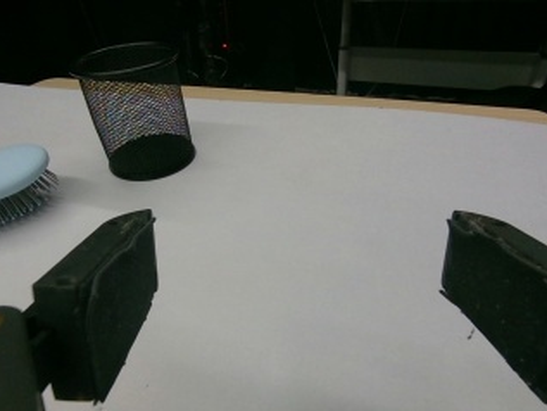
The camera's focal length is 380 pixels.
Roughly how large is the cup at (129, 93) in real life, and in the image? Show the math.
True span ≈ 12.4 cm
Edges: (121, 46), (145, 178)
Apparent span = √((145 - 121)² + (178 - 46)²) = 134 px
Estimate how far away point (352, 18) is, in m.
1.557
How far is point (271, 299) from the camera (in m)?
0.223
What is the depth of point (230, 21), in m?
1.779
